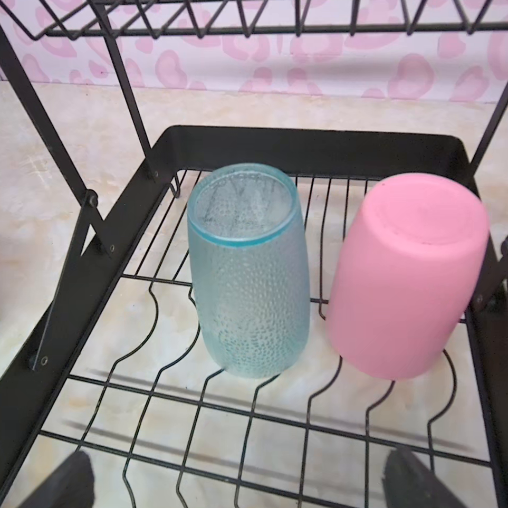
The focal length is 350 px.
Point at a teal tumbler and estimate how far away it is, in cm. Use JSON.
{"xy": [246, 273], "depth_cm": 17.4}
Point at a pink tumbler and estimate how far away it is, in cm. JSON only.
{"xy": [405, 284], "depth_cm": 17.2}
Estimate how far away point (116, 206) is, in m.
0.299
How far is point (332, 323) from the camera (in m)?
0.241
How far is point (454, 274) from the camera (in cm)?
16.5
